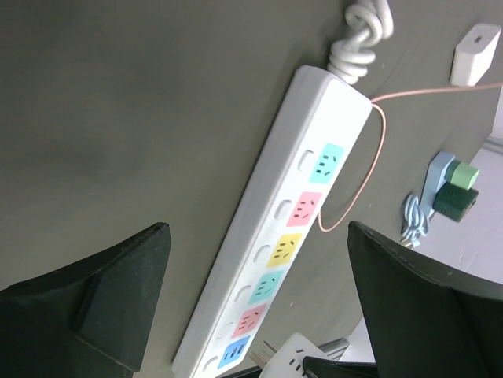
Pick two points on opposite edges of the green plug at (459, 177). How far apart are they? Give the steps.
Actual size ≈ 4.5 cm
Opposite edges: (456, 186), (466, 164)
Size in the image = √((466 - 456)² + (186 - 164)²) = 24 px
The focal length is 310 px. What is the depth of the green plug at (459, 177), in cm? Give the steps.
Distance from the camera = focal length · actual size / size in the image = 310 · 4.5 / 24 = 58.1 cm
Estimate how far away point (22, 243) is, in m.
0.150
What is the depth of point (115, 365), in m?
0.094
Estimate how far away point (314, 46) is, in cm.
21.8
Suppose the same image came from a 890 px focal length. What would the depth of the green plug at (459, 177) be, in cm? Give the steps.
Distance from the camera = focal length · actual size / size in the image = 890 · 4.5 / 24 = 166.9 cm
